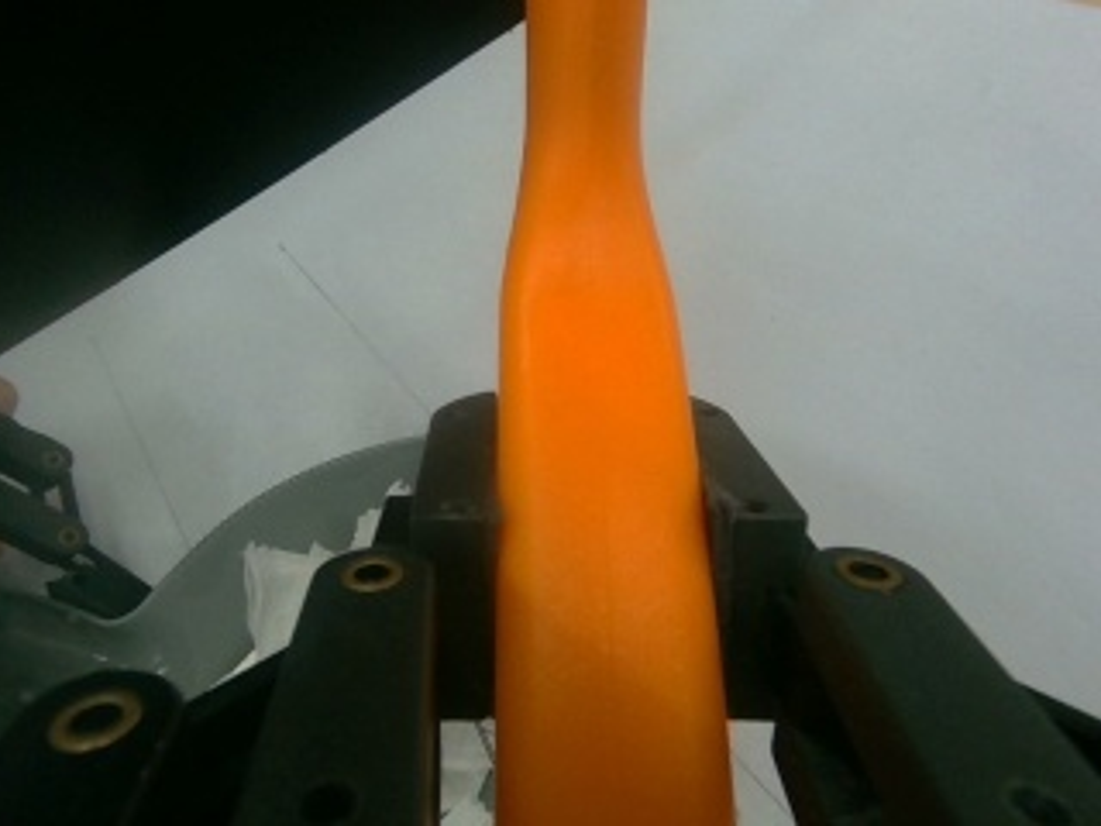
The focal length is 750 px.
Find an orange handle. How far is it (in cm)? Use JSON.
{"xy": [607, 707], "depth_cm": 7.0}
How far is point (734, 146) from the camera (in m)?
0.291
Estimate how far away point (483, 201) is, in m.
0.317
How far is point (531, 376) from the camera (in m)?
0.090
